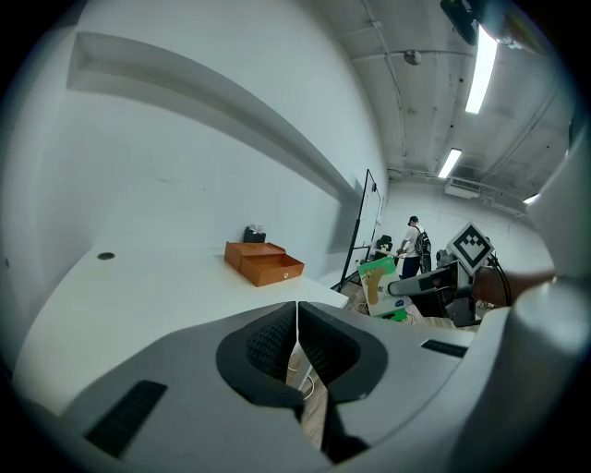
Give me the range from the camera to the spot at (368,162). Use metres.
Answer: 2.235 metres
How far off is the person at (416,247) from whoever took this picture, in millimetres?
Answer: 2450 millimetres
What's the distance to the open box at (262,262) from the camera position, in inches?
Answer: 29.3 inches
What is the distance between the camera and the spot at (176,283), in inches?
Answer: 15.8 inches
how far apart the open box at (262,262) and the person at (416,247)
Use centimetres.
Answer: 325.8 centimetres
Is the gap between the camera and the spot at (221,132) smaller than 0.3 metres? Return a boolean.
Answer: false
